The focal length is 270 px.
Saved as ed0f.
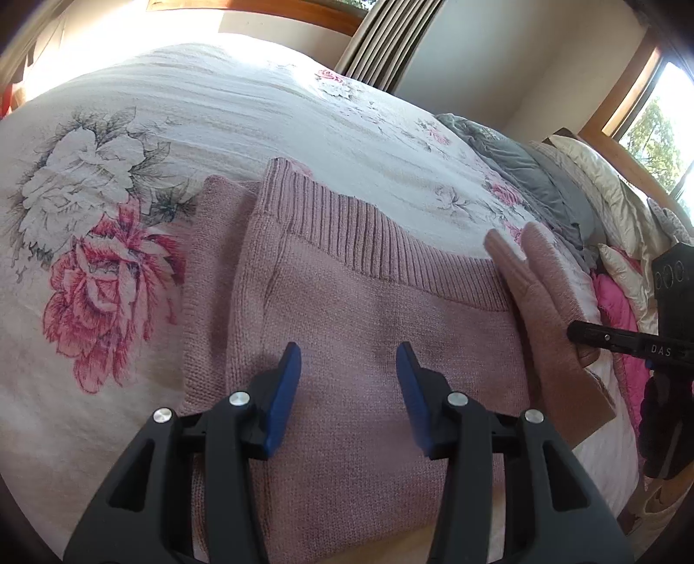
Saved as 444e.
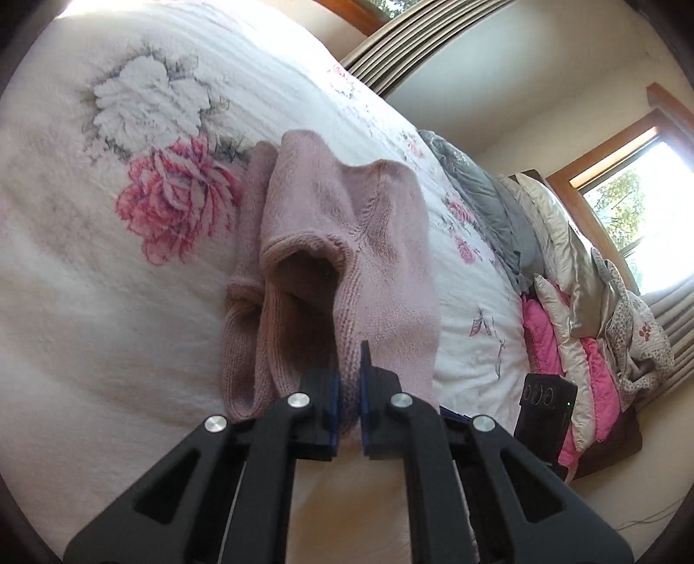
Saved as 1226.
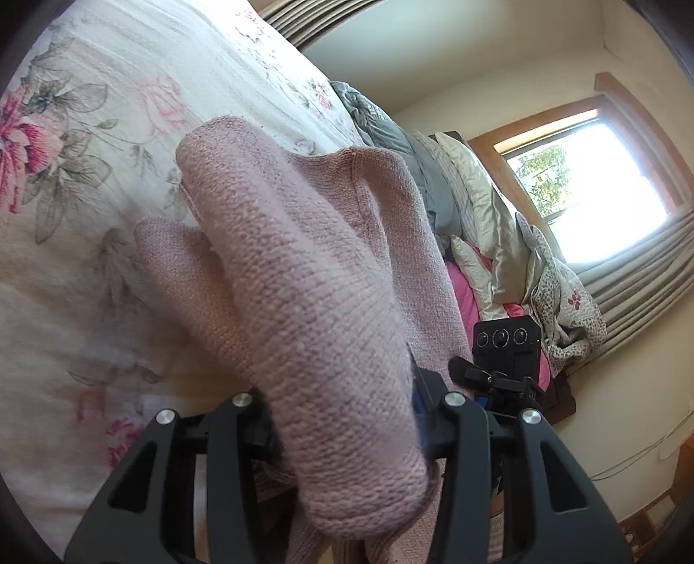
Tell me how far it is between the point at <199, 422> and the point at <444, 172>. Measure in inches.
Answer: ~46.3 in
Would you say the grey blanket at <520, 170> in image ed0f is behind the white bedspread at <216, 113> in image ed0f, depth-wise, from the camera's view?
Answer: yes
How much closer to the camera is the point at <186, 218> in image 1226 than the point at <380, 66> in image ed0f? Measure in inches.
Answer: 37.7 in
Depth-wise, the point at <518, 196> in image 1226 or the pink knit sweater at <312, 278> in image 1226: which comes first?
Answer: the pink knit sweater at <312, 278> in image 1226
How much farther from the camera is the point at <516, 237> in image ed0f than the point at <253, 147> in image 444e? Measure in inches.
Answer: 7.1 in
